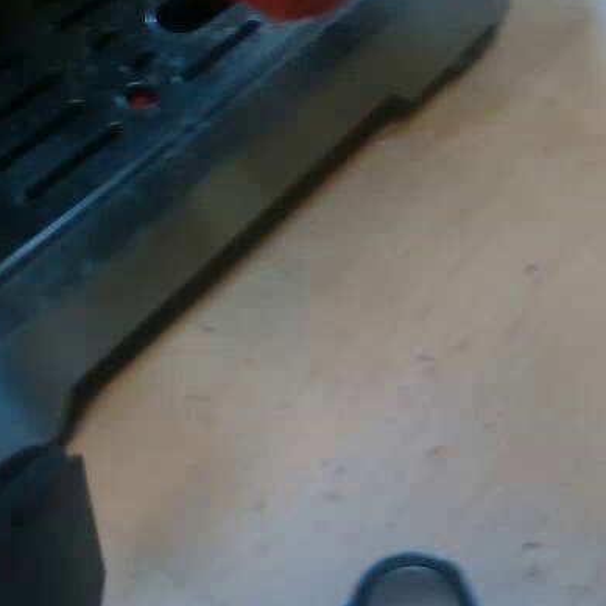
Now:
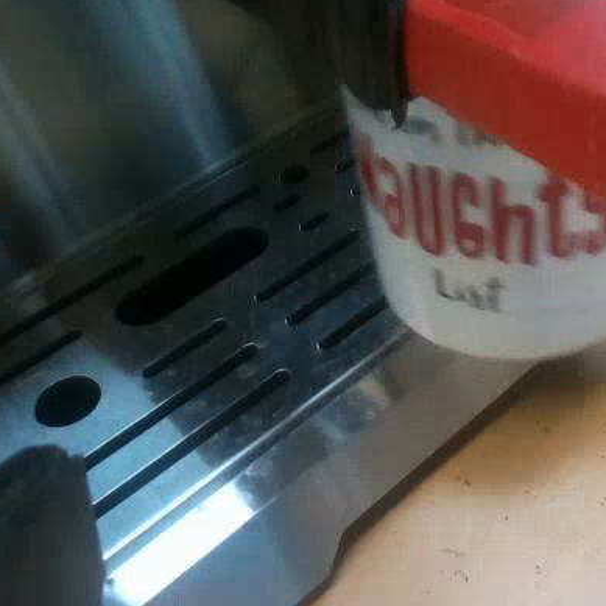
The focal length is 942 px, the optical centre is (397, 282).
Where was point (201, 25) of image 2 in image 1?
out of view
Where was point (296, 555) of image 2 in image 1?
[19, 417]
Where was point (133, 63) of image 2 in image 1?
out of view
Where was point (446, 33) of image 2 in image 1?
out of view
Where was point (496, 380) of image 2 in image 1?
[226, 221]
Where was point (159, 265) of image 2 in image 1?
out of view
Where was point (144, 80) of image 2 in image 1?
out of view
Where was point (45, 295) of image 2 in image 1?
out of view
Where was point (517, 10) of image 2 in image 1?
out of view
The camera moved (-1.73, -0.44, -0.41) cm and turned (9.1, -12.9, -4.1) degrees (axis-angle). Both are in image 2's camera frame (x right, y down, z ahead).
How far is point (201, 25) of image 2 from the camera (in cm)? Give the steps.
Match in image 1: out of view, so can't triangulate
Depth by eye ≈ 31.6 cm
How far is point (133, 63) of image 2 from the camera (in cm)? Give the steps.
Match in image 1: out of view, so can't triangulate
Depth by eye ≈ 30.5 cm
